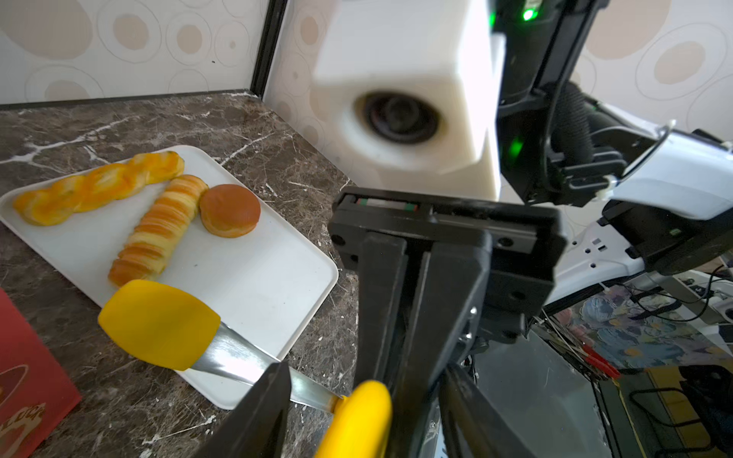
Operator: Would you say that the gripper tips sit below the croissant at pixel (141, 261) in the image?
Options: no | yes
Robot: yes
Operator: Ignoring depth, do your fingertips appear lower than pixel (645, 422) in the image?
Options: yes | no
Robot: no
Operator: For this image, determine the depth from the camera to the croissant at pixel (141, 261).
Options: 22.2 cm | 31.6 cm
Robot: 31.6 cm
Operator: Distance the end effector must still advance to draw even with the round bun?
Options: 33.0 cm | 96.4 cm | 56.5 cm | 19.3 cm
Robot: 33.0 cm
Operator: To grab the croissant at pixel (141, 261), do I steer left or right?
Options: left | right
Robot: left
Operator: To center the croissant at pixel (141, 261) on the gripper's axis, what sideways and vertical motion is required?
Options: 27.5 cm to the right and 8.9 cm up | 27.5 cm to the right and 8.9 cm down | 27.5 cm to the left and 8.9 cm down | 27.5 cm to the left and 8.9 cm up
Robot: 27.5 cm to the left and 8.9 cm down
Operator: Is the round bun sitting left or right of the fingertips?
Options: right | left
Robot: left
